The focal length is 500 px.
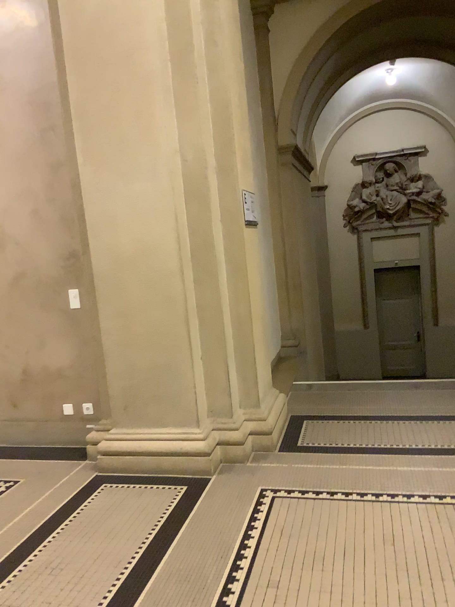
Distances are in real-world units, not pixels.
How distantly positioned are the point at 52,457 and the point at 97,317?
1.14 m

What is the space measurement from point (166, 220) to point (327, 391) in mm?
2464

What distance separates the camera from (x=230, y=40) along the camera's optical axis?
145 inches

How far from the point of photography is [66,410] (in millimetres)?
3979

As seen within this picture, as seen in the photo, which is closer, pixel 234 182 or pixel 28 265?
pixel 234 182

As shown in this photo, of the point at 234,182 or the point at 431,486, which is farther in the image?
the point at 234,182

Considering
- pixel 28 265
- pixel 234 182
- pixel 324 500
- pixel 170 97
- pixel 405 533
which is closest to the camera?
pixel 405 533

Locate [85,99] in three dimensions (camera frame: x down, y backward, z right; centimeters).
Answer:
(-126, -321, -90)

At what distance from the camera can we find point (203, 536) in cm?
254

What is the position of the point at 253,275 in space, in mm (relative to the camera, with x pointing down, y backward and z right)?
(-158, -3662, 197)

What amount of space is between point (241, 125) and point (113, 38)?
987mm

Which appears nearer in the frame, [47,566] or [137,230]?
[47,566]

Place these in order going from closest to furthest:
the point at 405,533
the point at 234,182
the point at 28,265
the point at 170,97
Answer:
the point at 405,533 < the point at 170,97 < the point at 234,182 < the point at 28,265

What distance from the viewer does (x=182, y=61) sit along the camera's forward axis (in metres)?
3.25

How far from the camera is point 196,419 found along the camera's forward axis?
3393mm

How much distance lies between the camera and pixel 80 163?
3.28m

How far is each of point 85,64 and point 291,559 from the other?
3053mm

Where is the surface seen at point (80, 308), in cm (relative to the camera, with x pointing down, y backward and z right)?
(9, -385, -112)

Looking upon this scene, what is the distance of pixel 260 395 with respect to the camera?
12.3 ft

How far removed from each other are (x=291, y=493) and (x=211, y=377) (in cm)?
95

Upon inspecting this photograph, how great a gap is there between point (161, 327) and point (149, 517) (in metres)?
1.14

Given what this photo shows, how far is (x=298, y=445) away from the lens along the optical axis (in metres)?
3.53

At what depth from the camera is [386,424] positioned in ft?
12.2
